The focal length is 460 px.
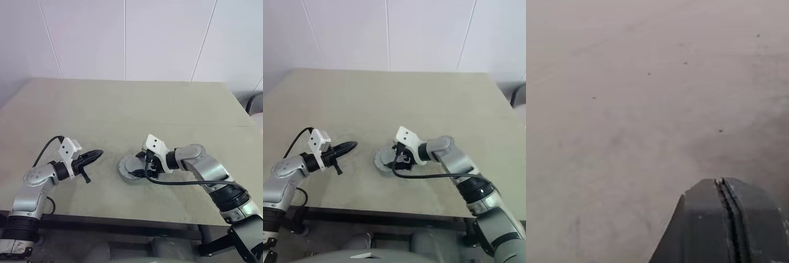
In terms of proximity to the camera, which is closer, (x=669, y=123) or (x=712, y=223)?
(x=712, y=223)

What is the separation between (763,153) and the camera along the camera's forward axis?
9.11 inches

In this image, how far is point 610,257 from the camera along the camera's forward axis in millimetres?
186

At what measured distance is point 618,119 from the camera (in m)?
0.265

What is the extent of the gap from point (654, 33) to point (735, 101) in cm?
11.3

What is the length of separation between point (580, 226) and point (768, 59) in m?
0.182

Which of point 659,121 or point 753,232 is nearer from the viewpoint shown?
point 753,232

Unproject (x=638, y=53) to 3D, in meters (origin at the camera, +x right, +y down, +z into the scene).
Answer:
(-0.014, -0.056, 0.333)

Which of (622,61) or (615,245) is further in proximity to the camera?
(622,61)

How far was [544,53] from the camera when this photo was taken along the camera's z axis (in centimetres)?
34.3

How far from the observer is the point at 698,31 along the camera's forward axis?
355mm

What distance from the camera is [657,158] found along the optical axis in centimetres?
23.4

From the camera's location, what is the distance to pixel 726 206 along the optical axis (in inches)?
3.02

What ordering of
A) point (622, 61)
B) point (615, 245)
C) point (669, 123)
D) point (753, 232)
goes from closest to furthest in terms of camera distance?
1. point (753, 232)
2. point (615, 245)
3. point (669, 123)
4. point (622, 61)

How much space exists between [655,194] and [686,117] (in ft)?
0.210

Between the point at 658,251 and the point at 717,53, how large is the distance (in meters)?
0.269

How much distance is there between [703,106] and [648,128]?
0.037m

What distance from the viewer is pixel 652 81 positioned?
0.977 feet

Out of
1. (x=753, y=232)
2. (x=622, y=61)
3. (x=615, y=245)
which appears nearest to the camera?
(x=753, y=232)

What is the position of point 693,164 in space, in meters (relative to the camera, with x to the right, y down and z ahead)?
(0.018, 0.017, 0.229)

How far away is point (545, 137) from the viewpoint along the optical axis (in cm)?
25.6

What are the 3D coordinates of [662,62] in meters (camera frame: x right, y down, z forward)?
(0.003, -0.047, 0.318)

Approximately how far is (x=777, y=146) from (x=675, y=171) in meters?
0.056
